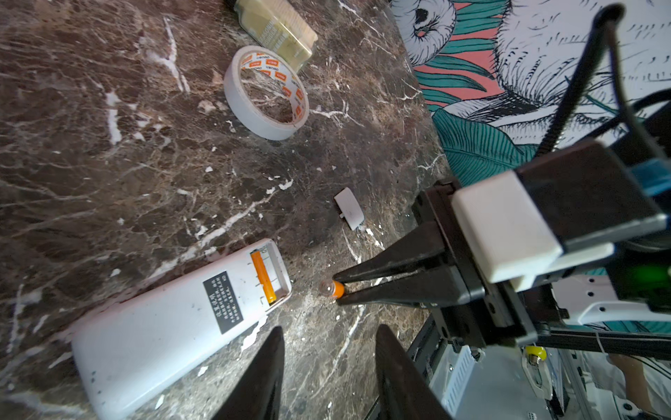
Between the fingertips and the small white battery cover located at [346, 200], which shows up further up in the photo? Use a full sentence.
In the photo, the small white battery cover located at [346, 200] appears further up.

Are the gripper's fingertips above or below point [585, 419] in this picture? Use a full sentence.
In the picture, the gripper's fingertips are above point [585, 419].

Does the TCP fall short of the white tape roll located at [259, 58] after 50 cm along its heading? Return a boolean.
false

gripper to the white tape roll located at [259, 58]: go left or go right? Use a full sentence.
Relative to my fingers, the white tape roll located at [259, 58] is on my left.

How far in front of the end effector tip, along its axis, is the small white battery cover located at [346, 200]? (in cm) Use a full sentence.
The small white battery cover located at [346, 200] lies ahead of the gripper tips, along the gripper axis, by 21.9 cm.

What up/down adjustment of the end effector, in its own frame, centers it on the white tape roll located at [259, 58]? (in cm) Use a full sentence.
The up/down move of the end effector in its own frame that lines it up with the white tape roll located at [259, 58] is 10.4 cm up.

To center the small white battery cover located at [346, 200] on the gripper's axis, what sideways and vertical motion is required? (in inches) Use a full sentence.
The sideways and vertical offset from the gripper's axis to the small white battery cover located at [346, 200] is 1.1 in to the right and 2.0 in down.

